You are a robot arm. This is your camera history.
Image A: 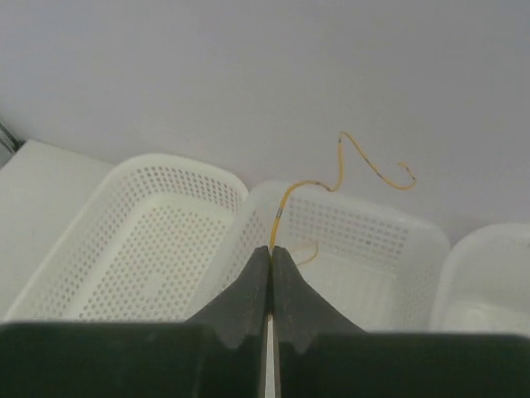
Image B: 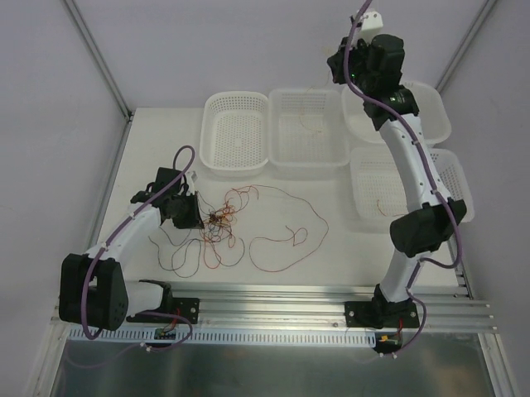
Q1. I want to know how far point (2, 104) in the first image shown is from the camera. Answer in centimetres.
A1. 73.7 centimeters

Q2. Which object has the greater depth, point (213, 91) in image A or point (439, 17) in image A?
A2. Point (213, 91) in image A

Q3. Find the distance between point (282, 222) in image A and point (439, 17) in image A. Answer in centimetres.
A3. 34.2 centimeters

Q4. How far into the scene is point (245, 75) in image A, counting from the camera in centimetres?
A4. 43.1 centimeters

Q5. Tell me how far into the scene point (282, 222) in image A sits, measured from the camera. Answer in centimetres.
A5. 57.8 centimeters

